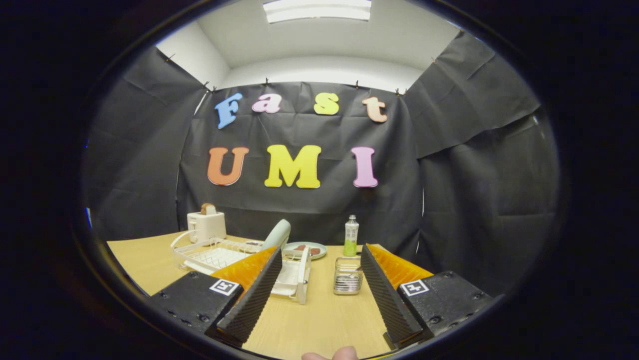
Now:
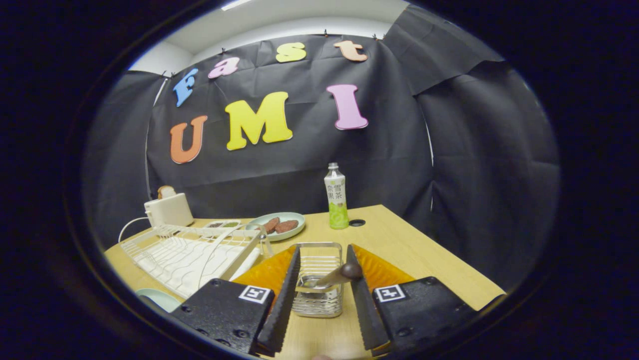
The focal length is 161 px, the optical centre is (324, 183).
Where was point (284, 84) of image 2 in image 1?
[319, 138]
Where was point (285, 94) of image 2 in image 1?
[319, 149]
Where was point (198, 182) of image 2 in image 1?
[232, 205]
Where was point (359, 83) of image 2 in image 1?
[377, 145]
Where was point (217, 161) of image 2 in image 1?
[253, 192]
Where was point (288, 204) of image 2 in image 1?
[309, 237]
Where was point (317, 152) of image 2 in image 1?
[337, 202]
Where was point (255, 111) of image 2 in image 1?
[293, 158]
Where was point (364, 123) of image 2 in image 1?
[375, 183]
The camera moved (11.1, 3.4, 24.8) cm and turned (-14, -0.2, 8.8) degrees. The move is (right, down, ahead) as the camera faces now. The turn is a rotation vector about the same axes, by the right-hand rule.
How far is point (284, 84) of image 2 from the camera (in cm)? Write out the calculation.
Match in image 1: (319, 138)
Lens distortion: too large to triangulate
Depth: about 67.2 cm
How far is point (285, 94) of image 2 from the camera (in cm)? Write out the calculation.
Match in image 1: (319, 149)
Lens distortion: too large to triangulate
Depth: about 68.0 cm
